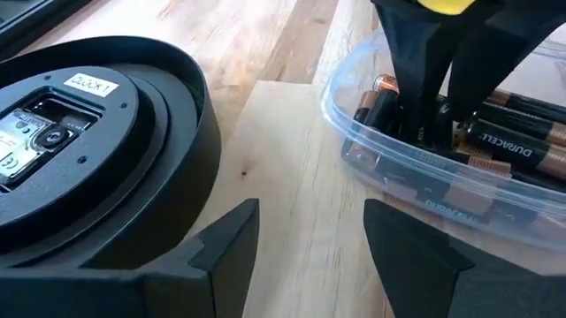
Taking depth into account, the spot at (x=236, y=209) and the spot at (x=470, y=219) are 4 inches apart.
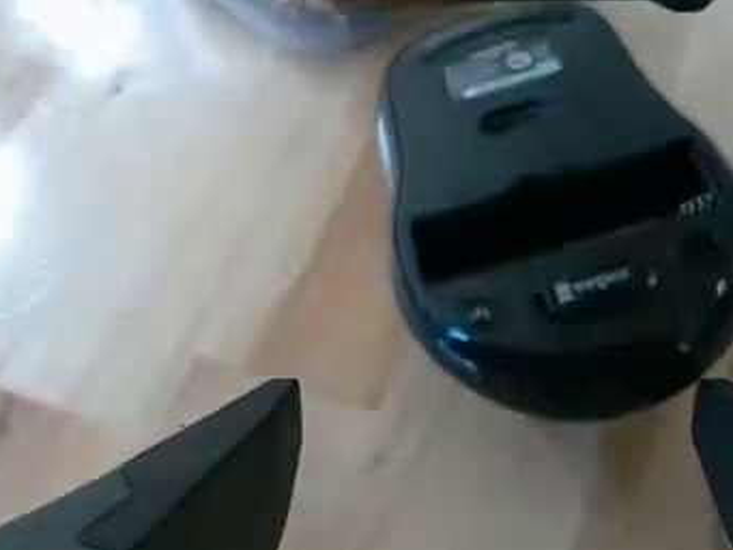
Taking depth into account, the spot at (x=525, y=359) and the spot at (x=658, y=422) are 2 inches apart.
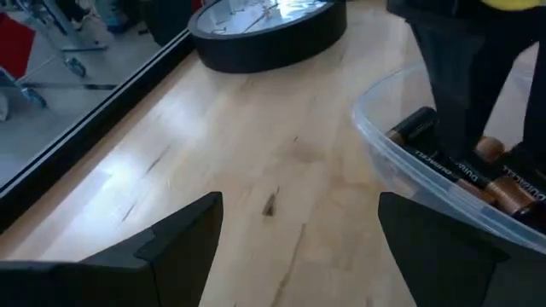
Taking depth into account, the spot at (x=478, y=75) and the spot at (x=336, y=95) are 6 inches apart.
